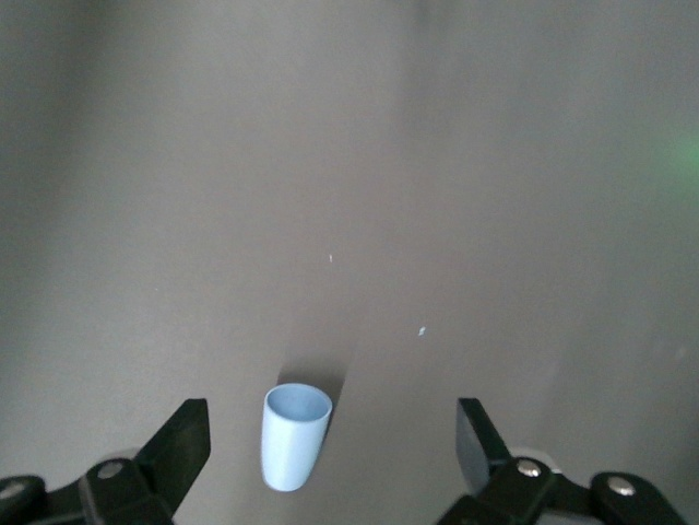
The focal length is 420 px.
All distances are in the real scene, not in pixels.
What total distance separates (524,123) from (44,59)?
0.54m

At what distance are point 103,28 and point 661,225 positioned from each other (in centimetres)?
71.8

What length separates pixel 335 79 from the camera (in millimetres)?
480

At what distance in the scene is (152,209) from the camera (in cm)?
47.5

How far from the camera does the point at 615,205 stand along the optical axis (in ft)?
1.81

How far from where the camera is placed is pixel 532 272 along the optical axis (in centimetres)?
55.0

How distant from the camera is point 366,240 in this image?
0.51m

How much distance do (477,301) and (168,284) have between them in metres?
0.38

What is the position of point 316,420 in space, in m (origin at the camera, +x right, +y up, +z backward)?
(-0.040, -0.173, -0.466)

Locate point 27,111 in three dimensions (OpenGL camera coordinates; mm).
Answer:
(-343, 162, -443)

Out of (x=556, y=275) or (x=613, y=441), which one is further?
(x=613, y=441)

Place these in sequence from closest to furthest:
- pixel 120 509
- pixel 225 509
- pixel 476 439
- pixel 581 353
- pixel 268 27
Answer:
pixel 120 509
pixel 476 439
pixel 268 27
pixel 225 509
pixel 581 353

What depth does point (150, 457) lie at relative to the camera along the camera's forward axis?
0.12 meters

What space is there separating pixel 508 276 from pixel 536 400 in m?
0.18

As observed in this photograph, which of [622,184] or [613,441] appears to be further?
[613,441]

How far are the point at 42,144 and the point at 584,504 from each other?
55.5 centimetres

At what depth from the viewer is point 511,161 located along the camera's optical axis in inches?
20.59

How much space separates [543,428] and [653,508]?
0.57 metres

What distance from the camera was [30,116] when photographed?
1.455ft

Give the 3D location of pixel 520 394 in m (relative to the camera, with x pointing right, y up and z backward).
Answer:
(0.229, -0.178, -0.575)

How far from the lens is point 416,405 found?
55.7cm

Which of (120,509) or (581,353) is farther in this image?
(581,353)

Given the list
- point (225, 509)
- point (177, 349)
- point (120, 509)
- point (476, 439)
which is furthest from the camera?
point (225, 509)
